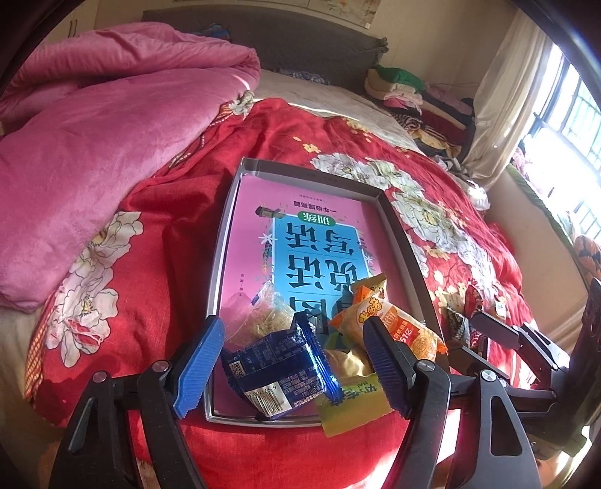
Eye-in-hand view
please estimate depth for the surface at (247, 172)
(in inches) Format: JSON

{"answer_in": 11.8}

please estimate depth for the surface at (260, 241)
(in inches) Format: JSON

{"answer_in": 9.7}

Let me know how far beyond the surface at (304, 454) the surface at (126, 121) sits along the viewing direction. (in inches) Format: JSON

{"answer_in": 3.1}

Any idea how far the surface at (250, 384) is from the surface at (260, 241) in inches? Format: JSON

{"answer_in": 6.1}

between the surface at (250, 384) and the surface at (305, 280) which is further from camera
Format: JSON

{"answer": "surface at (305, 280)"}

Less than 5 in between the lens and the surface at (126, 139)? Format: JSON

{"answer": false}

